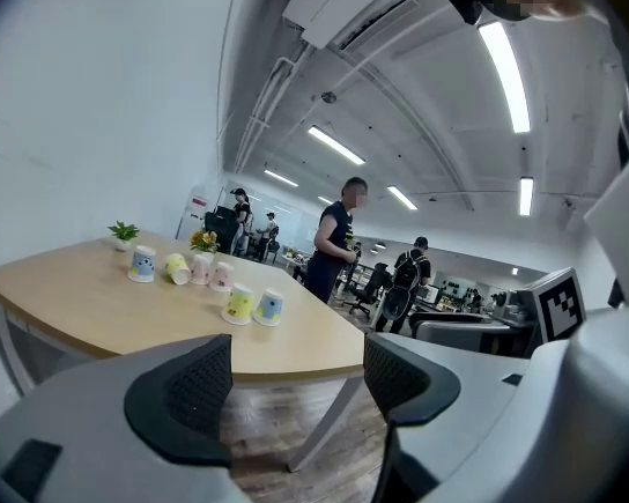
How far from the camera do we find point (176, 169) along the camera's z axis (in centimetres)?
116.8

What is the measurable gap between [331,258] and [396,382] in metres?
1.303

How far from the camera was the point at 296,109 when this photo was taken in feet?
10.198

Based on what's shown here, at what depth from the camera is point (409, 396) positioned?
0.171ft

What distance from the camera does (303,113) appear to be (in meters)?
3.222

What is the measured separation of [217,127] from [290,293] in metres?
2.701

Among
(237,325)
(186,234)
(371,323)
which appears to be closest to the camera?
(237,325)

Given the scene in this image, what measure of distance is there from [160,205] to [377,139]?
162.86 inches

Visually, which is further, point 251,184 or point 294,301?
point 251,184

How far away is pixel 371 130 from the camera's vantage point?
3.192 meters

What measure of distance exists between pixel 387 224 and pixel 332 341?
231.59 inches

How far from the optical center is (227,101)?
1764mm

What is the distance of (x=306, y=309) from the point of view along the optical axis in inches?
26.12

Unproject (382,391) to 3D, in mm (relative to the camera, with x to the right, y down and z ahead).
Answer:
(31, 63, 64)

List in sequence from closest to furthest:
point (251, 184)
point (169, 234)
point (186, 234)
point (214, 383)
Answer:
1. point (214, 383)
2. point (169, 234)
3. point (186, 234)
4. point (251, 184)

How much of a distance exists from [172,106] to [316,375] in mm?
1414

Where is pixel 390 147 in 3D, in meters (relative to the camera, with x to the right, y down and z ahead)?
(1.784, -2.389, 3.528)

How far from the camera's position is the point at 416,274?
228.5 cm

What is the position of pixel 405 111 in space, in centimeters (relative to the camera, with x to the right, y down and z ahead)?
(150.5, -223.4, 219.5)

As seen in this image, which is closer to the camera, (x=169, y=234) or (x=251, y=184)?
(x=169, y=234)

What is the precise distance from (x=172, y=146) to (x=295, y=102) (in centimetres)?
312.6

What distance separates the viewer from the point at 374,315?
386.5cm
